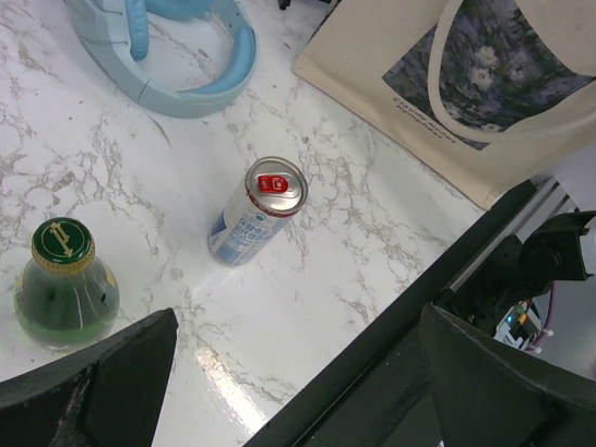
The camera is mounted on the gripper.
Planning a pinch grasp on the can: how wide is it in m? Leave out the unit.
0.048
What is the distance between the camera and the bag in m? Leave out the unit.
0.455
